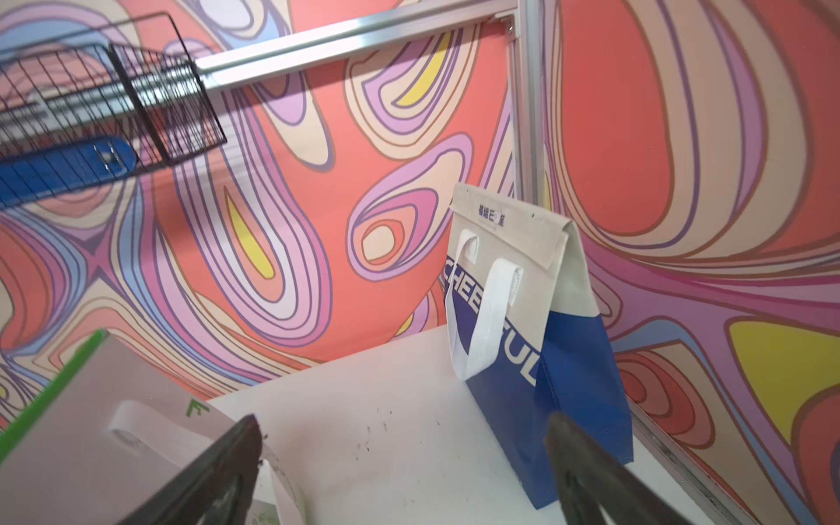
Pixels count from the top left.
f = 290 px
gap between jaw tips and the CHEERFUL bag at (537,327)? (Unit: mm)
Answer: ~151 millimetres.
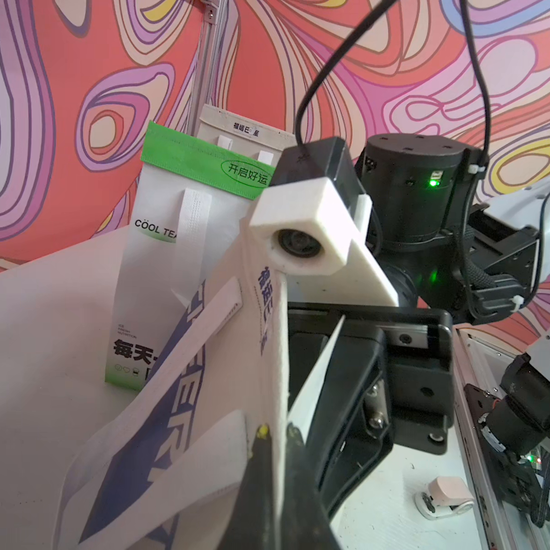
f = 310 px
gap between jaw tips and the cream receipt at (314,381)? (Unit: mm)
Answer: ~38 millimetres.
